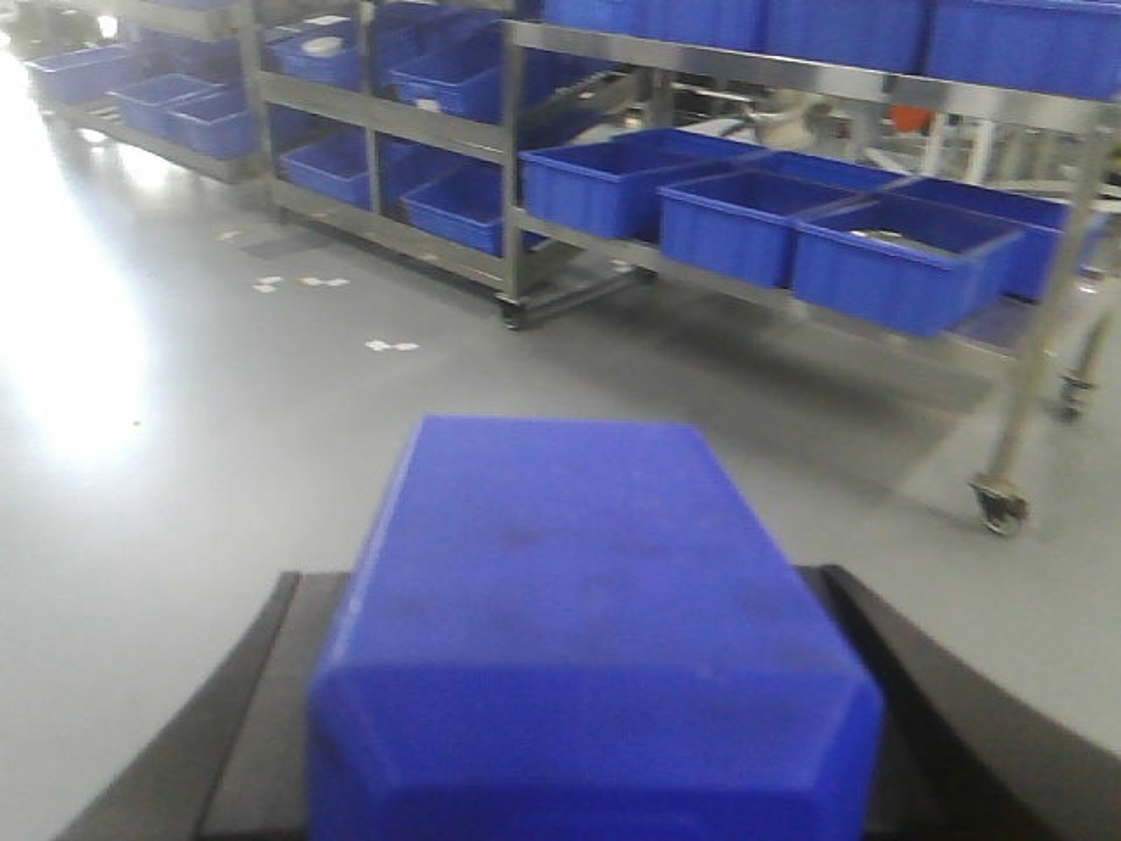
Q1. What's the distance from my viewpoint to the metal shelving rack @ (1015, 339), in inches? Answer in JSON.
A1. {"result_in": 70.9}

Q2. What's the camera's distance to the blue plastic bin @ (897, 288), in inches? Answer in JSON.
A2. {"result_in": 68.9}

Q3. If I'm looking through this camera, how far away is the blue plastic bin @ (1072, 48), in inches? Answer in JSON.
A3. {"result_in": 59.1}

